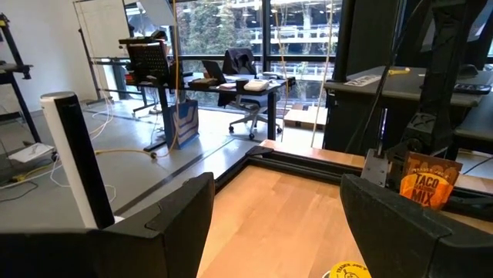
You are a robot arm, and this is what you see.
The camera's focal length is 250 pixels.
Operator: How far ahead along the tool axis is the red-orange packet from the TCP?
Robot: about 291 mm
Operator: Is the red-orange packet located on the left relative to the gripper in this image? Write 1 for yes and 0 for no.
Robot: 0
